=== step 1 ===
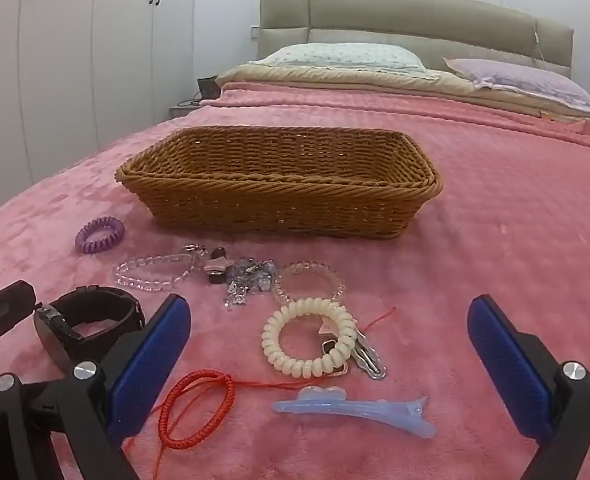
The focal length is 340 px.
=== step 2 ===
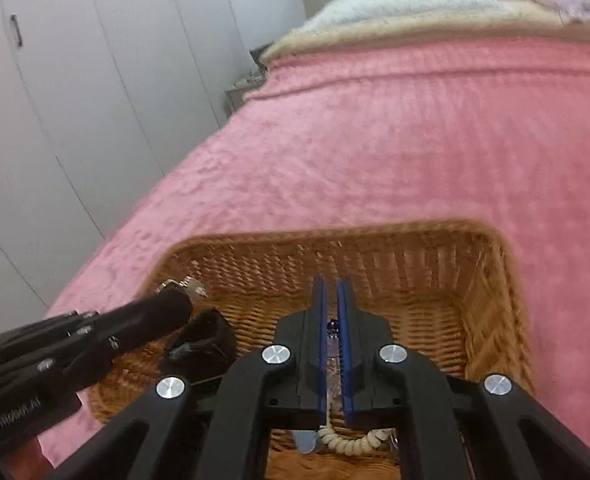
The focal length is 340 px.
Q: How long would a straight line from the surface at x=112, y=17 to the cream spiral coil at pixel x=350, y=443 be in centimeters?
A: 150.9 centimeters
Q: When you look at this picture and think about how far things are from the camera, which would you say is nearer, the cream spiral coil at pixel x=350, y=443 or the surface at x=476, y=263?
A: the cream spiral coil at pixel x=350, y=443
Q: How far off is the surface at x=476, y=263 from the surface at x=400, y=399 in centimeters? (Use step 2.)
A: 17.2 centimeters
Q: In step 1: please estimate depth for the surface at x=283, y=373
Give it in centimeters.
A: 17.4 centimeters
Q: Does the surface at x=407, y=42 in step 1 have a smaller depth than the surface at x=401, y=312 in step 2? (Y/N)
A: N
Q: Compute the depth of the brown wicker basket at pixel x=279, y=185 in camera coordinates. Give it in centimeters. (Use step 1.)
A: 24.4 centimeters
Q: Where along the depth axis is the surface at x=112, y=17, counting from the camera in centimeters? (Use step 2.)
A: 99.2 centimeters
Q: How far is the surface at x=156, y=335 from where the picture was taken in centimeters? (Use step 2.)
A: 13.1 centimeters
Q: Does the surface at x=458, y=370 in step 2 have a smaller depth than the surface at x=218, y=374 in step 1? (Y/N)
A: N
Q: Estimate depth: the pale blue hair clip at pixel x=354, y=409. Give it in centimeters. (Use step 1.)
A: 14.4 centimeters
